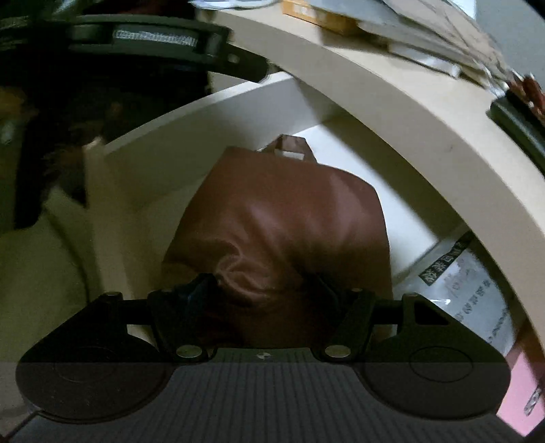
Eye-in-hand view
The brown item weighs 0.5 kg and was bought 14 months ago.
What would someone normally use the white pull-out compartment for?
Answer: Storing things
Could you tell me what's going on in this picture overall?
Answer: A shiny brown item lies in a pale, open drawer, with black gripper fingers in the foreground. A printed packet and something pink are off to the right. Various items are sitting on the pale surface above, and a dark mechanical part shows at the upper left.
Which is nearer to us in this shot, the open white drawer at column 160, row 143 or the labelled packet at column 473, row 283? Reply in plain English.
Answer: Comparing the open white drawer at column 160, row 143 with the labelled packet at column 473, row 283, the nearer to the camera is the labelled packet.
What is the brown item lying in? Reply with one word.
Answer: Drawer
How far away from the viewer does point column 270, row 89 sit (m)? No need to be exact. Reply in plain English.
Answer: Seen from the camera, point column 270, row 89 lies at a depth of 0.25 metres.
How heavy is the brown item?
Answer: The brown item weighs 0.5 kg.
